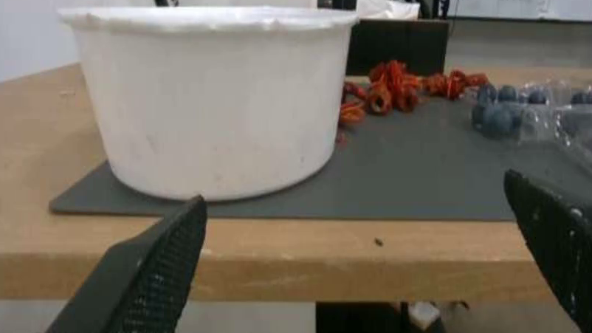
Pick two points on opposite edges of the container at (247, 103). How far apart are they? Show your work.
Real size ≈ 17.5 cm
Edges: (92, 103), (339, 103)
Size in pixels = 339 − 92 = 247 px
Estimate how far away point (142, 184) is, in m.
0.246
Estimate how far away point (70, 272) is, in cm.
20.2
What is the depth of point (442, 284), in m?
0.207
